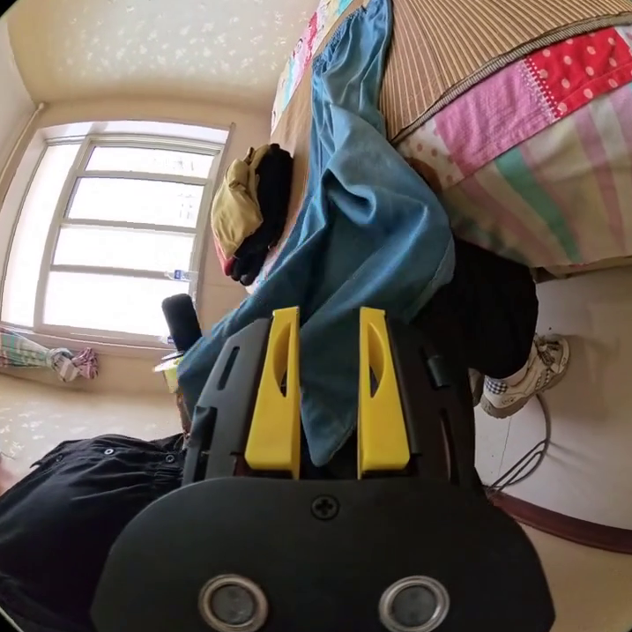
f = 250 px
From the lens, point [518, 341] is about 36.4 cm away.
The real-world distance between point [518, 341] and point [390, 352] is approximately 44.5 cm.
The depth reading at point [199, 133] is 167.3 cm.
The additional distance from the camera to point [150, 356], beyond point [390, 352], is 139.5 cm.
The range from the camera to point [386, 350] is 9.1 cm.
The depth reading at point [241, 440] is 6.3 cm.
